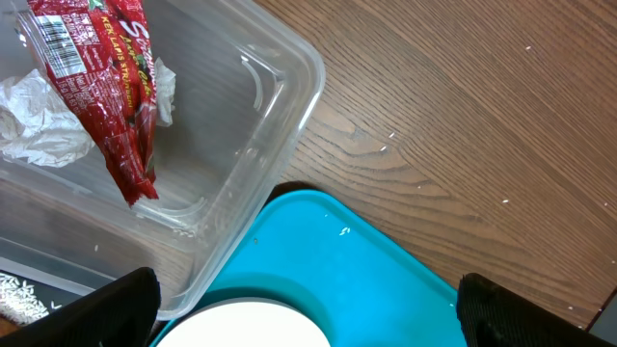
Is the fingertip distance to the crumpled tissue at (40, 135) shorter than 40 centimetres? Reply YES or NO. YES.
